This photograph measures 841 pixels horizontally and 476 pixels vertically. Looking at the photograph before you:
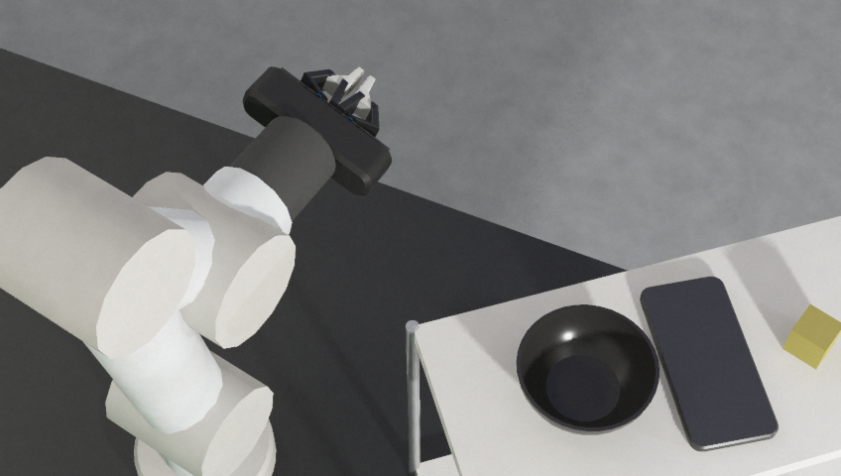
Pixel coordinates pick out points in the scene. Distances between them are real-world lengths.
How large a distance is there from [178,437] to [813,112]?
1.946 m

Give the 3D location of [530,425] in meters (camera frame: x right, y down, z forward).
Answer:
(0.084, 0.144, 1.001)

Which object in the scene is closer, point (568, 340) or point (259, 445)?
point (568, 340)

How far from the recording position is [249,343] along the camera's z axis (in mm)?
1372

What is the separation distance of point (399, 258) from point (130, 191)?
31.9cm

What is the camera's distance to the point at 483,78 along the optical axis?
278.8cm

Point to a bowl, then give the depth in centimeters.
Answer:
[587,369], 102.4 centimeters

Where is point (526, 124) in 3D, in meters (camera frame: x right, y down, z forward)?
(0.220, -0.237, 2.719)

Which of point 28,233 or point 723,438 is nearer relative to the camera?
point 28,233

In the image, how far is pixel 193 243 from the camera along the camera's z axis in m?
0.930

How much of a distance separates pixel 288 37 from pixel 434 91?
0.356m

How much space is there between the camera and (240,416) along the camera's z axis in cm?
116.6

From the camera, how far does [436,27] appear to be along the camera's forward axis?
2.870 meters

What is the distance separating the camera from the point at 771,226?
8.447ft

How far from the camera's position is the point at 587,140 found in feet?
8.842

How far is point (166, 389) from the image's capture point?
1.061 m

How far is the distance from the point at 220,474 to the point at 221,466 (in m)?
0.011
